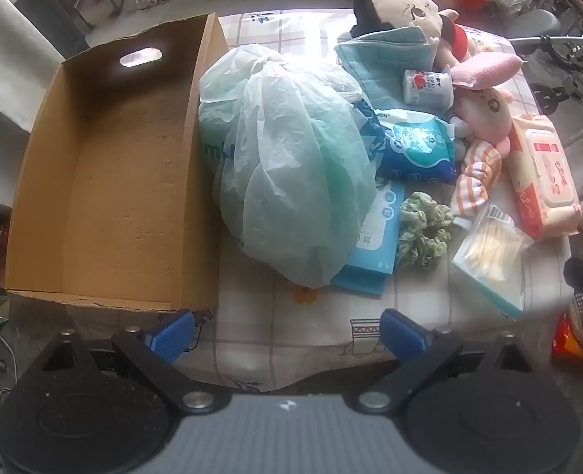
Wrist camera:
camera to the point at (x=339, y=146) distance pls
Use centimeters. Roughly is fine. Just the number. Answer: 22
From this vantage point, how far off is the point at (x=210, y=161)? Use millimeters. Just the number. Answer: 302
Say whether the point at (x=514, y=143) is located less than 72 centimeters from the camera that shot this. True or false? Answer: True
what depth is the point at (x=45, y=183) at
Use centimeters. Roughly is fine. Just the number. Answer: 33
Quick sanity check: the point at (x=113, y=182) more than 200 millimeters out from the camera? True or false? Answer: True
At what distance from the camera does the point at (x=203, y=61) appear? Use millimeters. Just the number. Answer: 285
